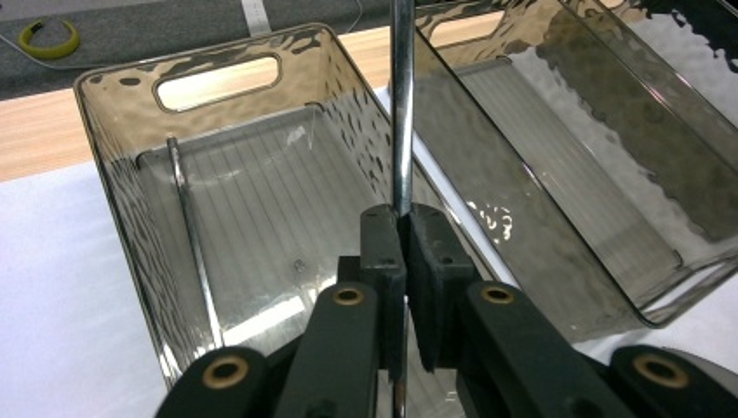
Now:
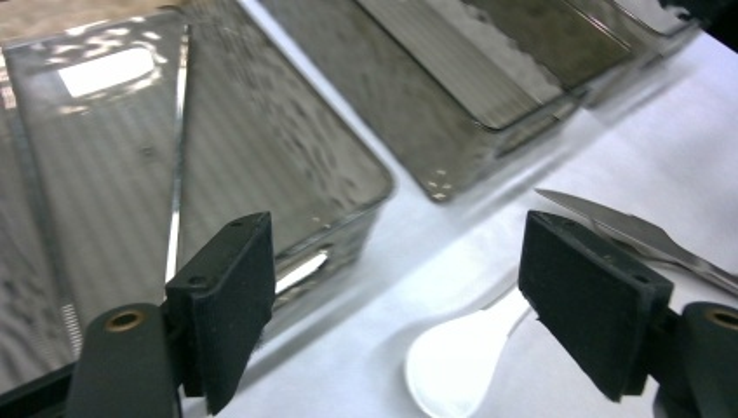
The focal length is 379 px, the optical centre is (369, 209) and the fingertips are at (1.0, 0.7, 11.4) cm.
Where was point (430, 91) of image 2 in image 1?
[587, 263]
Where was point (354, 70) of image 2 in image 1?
[493, 202]
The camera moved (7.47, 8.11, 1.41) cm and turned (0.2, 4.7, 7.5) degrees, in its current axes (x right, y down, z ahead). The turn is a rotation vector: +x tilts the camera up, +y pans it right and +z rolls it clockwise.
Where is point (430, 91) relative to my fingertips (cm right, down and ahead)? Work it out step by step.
Same point in image 1: (587, 263)
Lens distortion: small
Without the rotation = (587, 263) rotated by (-0.2, -4.7, -7.5) degrees = (552, 236)
Disparity in y = 236 − 91 = 145 px
Pixels from centre = 236 − 209 = 27 px
Depth = (focal length × move down − pixels from centre × move ahead) ÷ disparity = (379 × 8.11 − 27 × 1.41) ÷ 145 = (3073.69 − 38.07) ÷ 145 = 3035.62 ÷ 145 = 20.9 cm
Right of the camera = (x − centre x) × depth ÷ focal length = (430 − 369) × 20.9 ÷ 379 = 3.4 cm
Down from the camera = (y − centre y) × depth ÷ focal length = (91 − 209) × 20.9 ÷ 379 = -6.5 cm
From the fingertips = (right, down, depth) − fingertips = (3.4, -6.5, 20.9) − (1.0, 0.7, 11.4) = (2.4, -7.2, 9.5) cm
Between the fingers? no
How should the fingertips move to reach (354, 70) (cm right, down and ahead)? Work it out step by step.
Same point in image 1: (493, 202)
Lens distortion: small
Without the rotation = (493, 202) rotated by (-0.2, -4.7, -7.5) degrees = (458, 190)
Disparity in y = 190 − 70 = 120 px
Pixels from centre = 190 − 209 = -19 px
Depth = (focal length × move down − pixels from centre × move ahead) ÷ disparity = (379 × 8.11 − (-19) × 1.41) ÷ 120 = (3073.69 − (-26.79)) ÷ 120 = 3100.48 ÷ 120 = 25.8 cm
Right of the camera = (x − centre x) × depth ÷ focal length = (354 − 369) × 25.8 ÷ 379 = -1.0 cm
Down from the camera = (y − centre y) × depth ÷ focal length = (70 − 209) × 25.8 ÷ 379 = -9.5 cm
From the fingertips = (right, down, depth) − fingertips = (-1.0, -9.5, 25.8) − (1.0, 0.7, 11.4) = (-2.0, -10.2, 14.4) cm
Between the fingers? no
